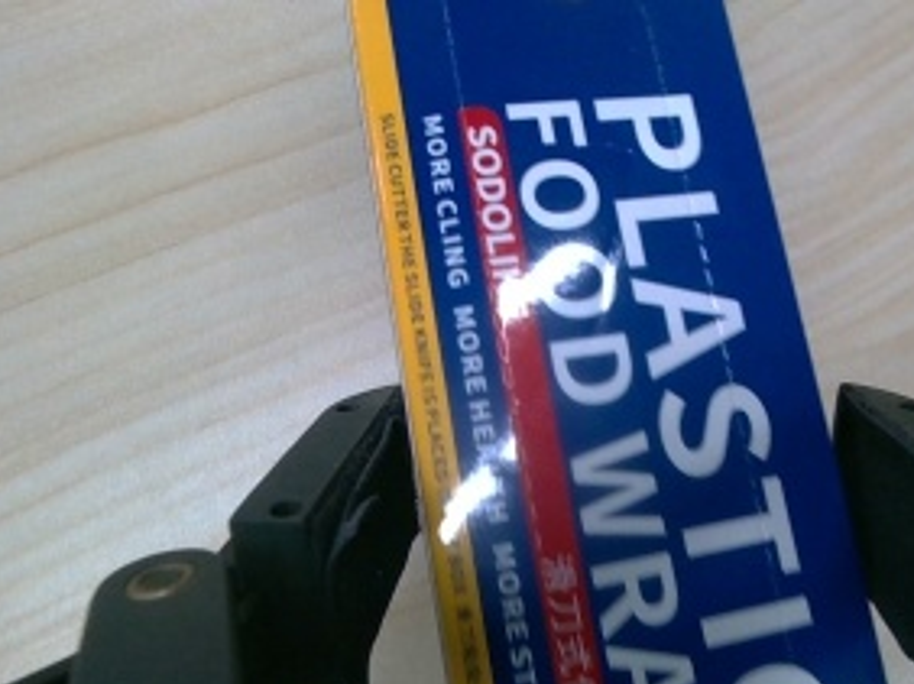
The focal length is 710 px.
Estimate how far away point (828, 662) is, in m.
0.082
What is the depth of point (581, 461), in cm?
8.2
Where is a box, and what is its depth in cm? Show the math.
Location: (662, 653)
Endpoints: (408, 424), (807, 357)
Size in pixels = √((807 − 408)² + (424 − 357)²) = 405 px
Real size ≈ 4.9 cm
Depth = focal length × real size ÷ size in pixels = 710 × 4.9 ÷ 405 = 8.6 cm
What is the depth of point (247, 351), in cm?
13.2
